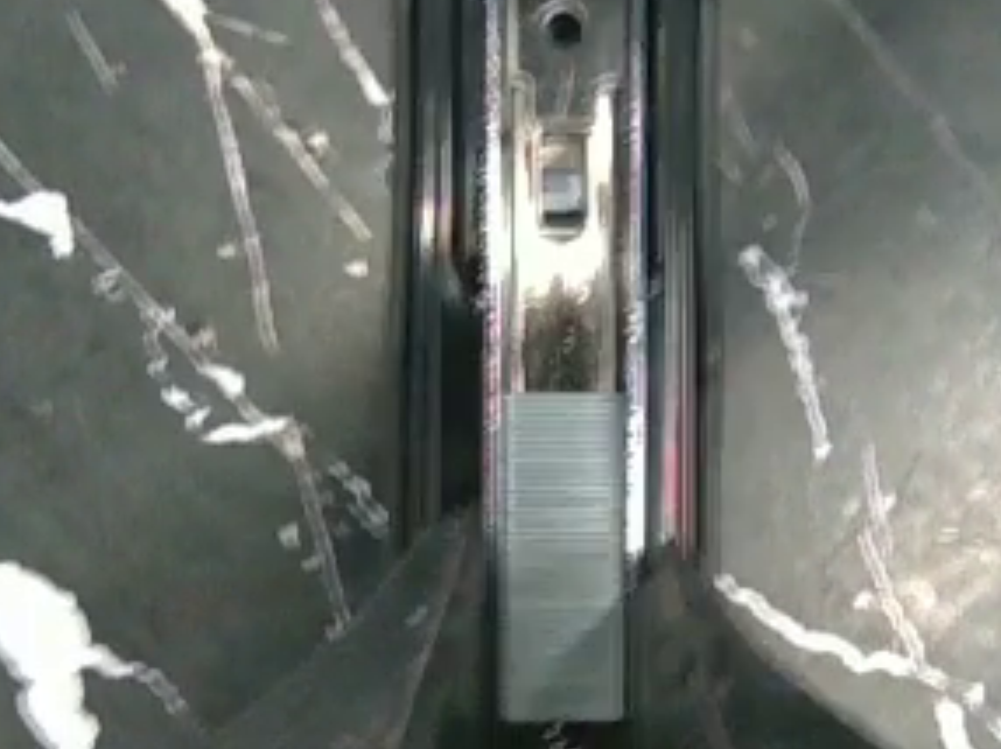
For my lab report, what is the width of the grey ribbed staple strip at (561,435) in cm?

1.1 centimeters.

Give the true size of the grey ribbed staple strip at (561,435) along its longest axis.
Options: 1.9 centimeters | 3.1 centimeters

3.1 centimeters

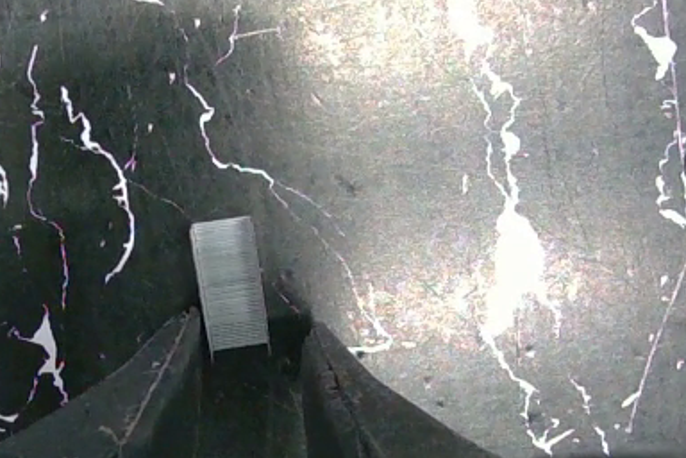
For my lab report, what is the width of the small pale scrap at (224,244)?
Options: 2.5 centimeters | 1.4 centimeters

1.4 centimeters

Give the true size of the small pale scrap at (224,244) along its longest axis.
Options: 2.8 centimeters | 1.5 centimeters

2.8 centimeters

